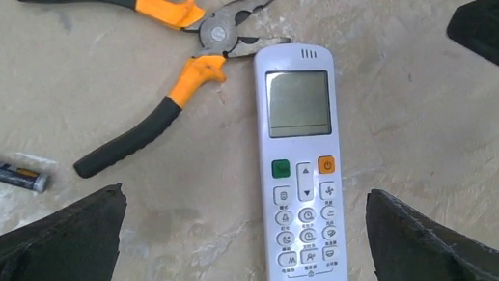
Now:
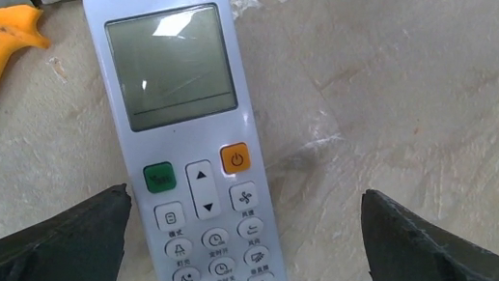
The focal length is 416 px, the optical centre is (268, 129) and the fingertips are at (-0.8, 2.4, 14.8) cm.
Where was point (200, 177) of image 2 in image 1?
[304, 172]
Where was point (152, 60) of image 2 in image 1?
[288, 97]
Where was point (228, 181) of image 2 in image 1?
[320, 178]
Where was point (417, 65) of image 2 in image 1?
[435, 129]
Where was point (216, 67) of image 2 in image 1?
[322, 107]
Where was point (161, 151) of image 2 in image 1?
[284, 152]
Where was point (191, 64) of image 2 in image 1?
[308, 103]
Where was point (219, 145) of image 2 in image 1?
[318, 155]
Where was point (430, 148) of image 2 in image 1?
[441, 187]
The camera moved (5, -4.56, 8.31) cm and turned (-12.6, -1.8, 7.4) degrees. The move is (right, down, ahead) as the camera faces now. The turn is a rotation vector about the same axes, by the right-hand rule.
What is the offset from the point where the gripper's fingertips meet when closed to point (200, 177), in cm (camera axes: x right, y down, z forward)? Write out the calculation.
Match in image 1: (304, 172)
Lens distortion: small
With the camera's turn undone = (304, 172) rotated by (12.6, 1.8, -7.4) degrees = (317, 74)
Shift in x = 317 - 200 = 117 px
Pixels from centre = 317 - 268 = 49 px
Depth = (focal length × move right - pixels from centre × move ahead) / shift = (416 × 5 - 49 × 8.31) / 117 = (2080 - 407.19) / 117 = 1672.81 / 117 = 14.3 cm
Right of the camera = (x - centre x) × depth / focal length = (200 - 268) × 14.3 / 416 = -2.3 cm
Down from the camera = (y - centre y) × depth / focal length = (177 - 129) × 14.3 / 416 = 1.7 cm
Offset = (right, down, depth) - fingertips = (-2.3, 1.7, 14.3) - (-0.8, 2.4, 14.8) = (-1.5, -0.7, -0.5) cm
Between the fingers? yes
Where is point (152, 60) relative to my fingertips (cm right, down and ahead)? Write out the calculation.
Match in image 1: (288, 97)
Lens distortion: small
With the camera's turn undone = (288, 97) rotated by (12.6, 1.8, -7.4) degrees = (292, -1)
Shift in x = 292 - 152 = 140 px
Pixels from centre = 292 - 268 = 24 px
Depth = (focal length × move right - pixels from centre × move ahead) / shift = (416 × 5 - 24 × 8.31) / 140 = (2080 - 199.44) / 140 = 1880.56 / 140 = 13.4 cm
Right of the camera = (x - centre x) × depth / focal length = (152 - 268) × 13.4 / 416 = -3.7 cm
Down from the camera = (y - centre y) × depth / focal length = (60 - 129) × 13.4 / 416 = -2.2 cm
Offset = (right, down, depth) - fingertips = (-3.7, -2.2, 13.4) - (-0.8, 2.4, 14.8) = (-2.9, -4.6, -1.4) cm
Between the fingers? no
